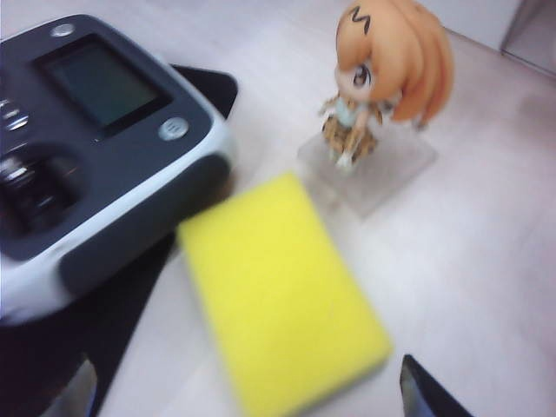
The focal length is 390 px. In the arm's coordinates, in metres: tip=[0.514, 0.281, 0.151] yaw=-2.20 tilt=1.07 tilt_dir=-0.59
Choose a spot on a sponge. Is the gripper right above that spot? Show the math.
Sponge: at (298, 330)
Going straight down, the gripper lands at: (277, 392)
Offset right in the picture ≈ 0.010 m
Offset up in the picture ≈ 0.024 m
Picture right, in the arm's axes = (cos(yaw), sin(yaw)) = (cos(-2.20), sin(-2.20)) = (-0.589, -0.808)
Picture up, in the arm's axes = (-sin(yaw), cos(yaw)) = (0.808, -0.589)
Move = offset right * picture right + offset up * picture up = 0.010 * (-0.589, -0.808) + 0.024 * (0.808, -0.589) = (0.014, -0.022) m
Target = tip + move = (0.514, 0.281) + (0.014, -0.022) = (0.528, 0.259) m
Distance to move = sqrt(0.014^2 + (-0.022)^2) = 0.026 m
Lined up (within 0.02 m)? 0.026 >= 0.02, so no
